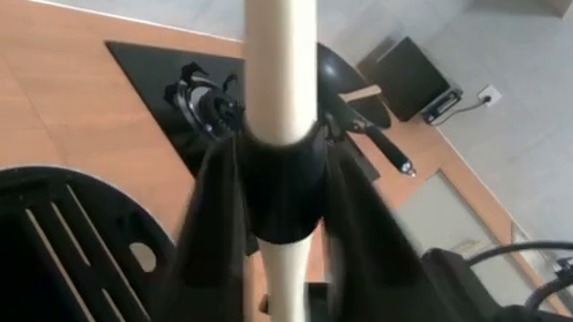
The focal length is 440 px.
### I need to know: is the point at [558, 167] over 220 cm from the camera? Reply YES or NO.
NO

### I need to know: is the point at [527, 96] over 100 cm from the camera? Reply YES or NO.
YES

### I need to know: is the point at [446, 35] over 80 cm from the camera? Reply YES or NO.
YES

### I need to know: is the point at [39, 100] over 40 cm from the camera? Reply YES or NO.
YES

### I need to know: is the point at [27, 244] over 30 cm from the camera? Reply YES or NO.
NO

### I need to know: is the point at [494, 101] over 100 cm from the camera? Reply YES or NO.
YES

